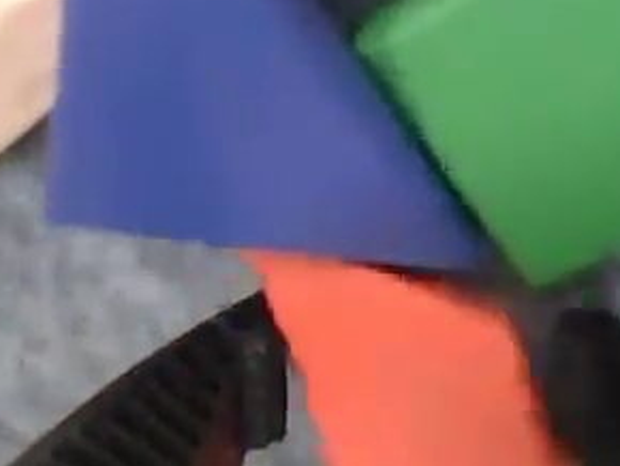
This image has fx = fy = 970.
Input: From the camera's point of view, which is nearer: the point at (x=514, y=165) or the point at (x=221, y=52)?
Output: The point at (x=221, y=52) is closer to the camera.
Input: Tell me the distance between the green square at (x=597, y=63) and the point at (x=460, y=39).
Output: About 0.5 inches apart.
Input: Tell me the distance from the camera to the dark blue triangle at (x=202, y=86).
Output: About 2.9 inches.
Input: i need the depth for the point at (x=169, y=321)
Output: Roughly 4.9 inches.
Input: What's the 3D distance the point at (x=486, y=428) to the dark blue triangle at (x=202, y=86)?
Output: Best guess: 2.0 inches.
